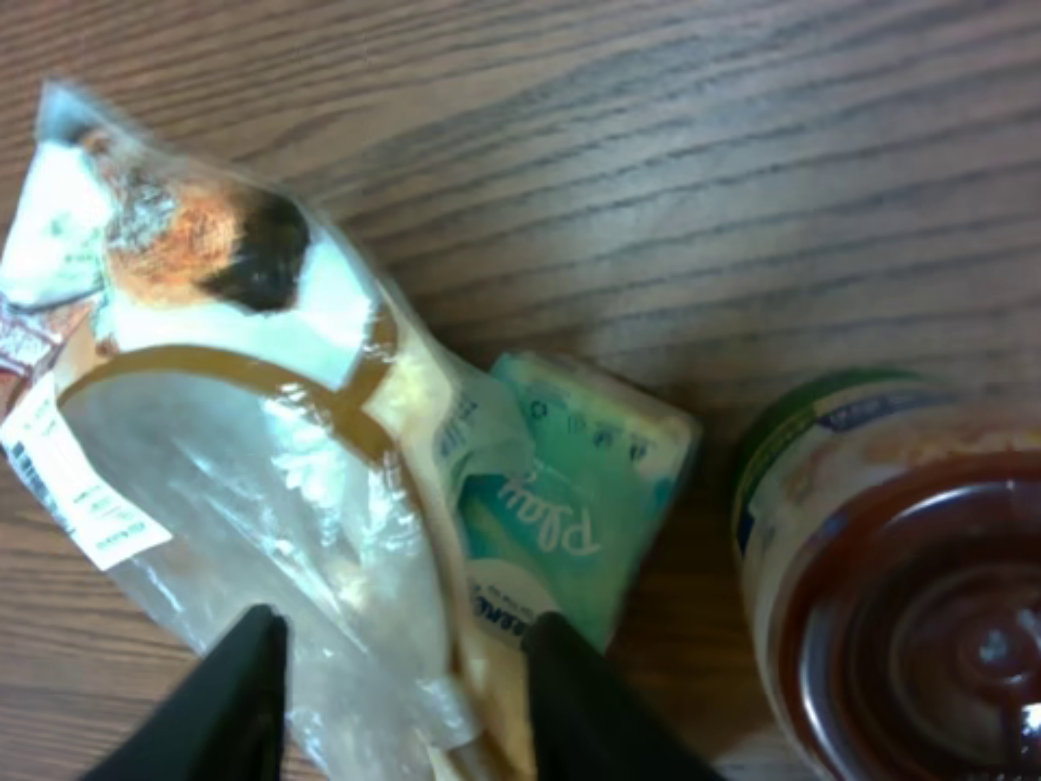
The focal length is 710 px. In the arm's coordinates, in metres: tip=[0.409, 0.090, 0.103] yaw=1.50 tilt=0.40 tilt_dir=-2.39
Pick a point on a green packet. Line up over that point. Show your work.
Green packet: at (558, 521)
Spot straight below the gripper: (526, 481)
Gap right in the picture ≈ 0.008 m
Gap up in the picture ≈ -0.009 m
Picture right, in the arm's axes = (cos(yaw), sin(yaw)) = (cos(1.50), sin(1.50)) = (0.071, 0.997)
Picture up, in the arm's axes = (-sin(yaw), cos(yaw)) = (-0.997, 0.071)
Move = gap right * picture right + gap up * picture up = 0.008 * (0.071, 0.997) + (-0.009) * (-0.997, 0.071) = (0.010, 0.007) m
Goal = tip + move = (0.409, 0.090) + (0.010, 0.007) = (0.419, 0.097) m
Distance to move = sqrt(0.010^2 + 0.007^2) = 0.012 m
Lined up already (within 0.02 m)? 0.012 < 0.02, so yes
